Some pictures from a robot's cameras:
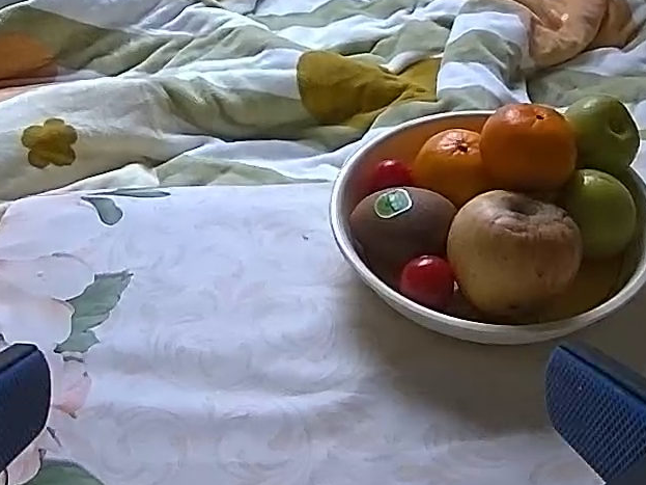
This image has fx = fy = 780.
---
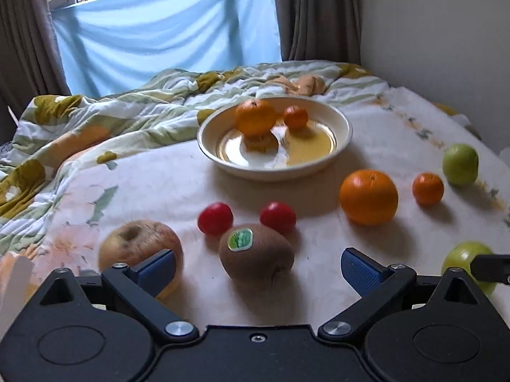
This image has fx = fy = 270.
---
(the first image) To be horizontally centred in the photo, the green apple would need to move left.
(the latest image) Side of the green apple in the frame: right.
